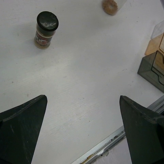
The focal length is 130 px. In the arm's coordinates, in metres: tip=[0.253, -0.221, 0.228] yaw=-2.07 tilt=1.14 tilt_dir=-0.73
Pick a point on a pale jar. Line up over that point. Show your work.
Pale jar: at (111, 7)
Spot straight below the gripper: (48, 104)
Offset right in the image ~ 0.171 m
Offset up in the image ~ 0.315 m
Image right, in the arm's axes = (cos(yaw), sin(yaw)) = (cos(-2.07), sin(-2.07)) = (-0.479, -0.878)
Image up, in the arm's axes = (-sin(yaw), cos(yaw)) = (0.878, -0.479)
Move = offset right * image right + offset up * image up = 0.171 * (-0.479, -0.878) + 0.315 * (0.878, -0.479) = (0.195, -0.301) m
Target = tip + move = (0.253, -0.221) + (0.195, -0.301) = (0.448, -0.522) m
Distance to move = sqrt(0.195**2 + (-0.301)**2) = 0.359 m
Lined up before moving (within 0.02 m)? 0.359 >= 0.02, so no
